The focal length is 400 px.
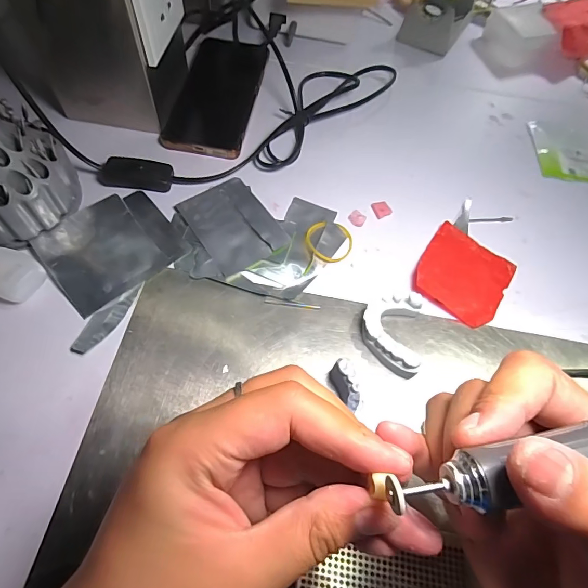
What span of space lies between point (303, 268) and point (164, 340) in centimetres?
12.6

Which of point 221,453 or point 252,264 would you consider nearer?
point 221,453

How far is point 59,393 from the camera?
27.3cm

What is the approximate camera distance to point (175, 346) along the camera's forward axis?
0.963 feet

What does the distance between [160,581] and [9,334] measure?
9.39 inches

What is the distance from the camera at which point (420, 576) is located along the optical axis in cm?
23.3

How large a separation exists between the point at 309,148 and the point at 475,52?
0.910 ft

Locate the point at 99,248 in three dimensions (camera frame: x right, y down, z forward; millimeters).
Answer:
(-161, -38, 321)

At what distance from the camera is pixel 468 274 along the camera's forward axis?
33.8cm

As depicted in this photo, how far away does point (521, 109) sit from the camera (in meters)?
0.452

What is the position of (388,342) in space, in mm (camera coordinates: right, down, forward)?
(68, 35, 290)

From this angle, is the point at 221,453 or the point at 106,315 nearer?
the point at 221,453

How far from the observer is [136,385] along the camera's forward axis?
0.277m

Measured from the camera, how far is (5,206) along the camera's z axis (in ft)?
0.939

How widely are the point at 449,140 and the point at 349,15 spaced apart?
0.715 feet

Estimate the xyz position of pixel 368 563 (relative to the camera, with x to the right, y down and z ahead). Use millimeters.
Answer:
(43, 157, 234)

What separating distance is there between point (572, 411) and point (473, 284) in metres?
0.185

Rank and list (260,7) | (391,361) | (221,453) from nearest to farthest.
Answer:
(221,453) < (391,361) < (260,7)

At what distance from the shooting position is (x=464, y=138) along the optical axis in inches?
16.65

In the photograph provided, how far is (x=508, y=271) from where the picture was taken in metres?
0.348

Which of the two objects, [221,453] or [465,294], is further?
[465,294]

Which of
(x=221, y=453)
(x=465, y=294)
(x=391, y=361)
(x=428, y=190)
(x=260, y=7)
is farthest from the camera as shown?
(x=260, y=7)
